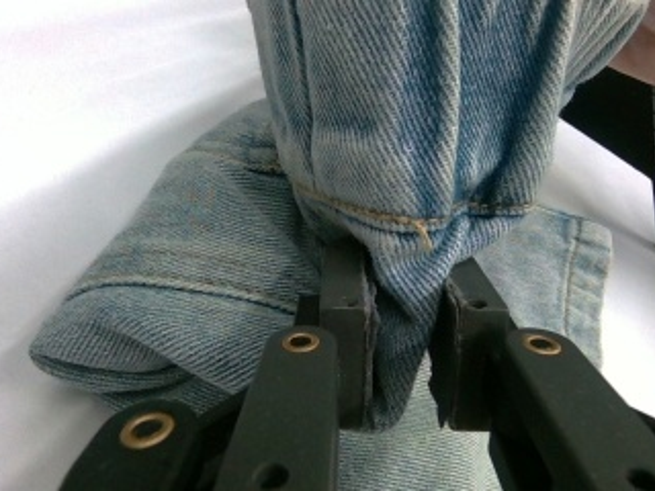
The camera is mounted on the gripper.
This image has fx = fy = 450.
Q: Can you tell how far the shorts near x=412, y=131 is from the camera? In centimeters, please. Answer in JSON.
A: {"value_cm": 7.8}
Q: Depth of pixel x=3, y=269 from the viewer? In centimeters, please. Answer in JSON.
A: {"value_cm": 13.0}
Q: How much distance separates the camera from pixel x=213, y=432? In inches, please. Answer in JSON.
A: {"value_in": 2.5}
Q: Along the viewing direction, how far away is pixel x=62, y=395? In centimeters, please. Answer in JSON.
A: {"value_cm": 11.5}
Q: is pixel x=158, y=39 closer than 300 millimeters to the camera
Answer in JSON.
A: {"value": true}
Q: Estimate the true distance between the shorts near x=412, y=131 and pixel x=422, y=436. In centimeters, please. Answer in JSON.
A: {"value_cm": 7.4}
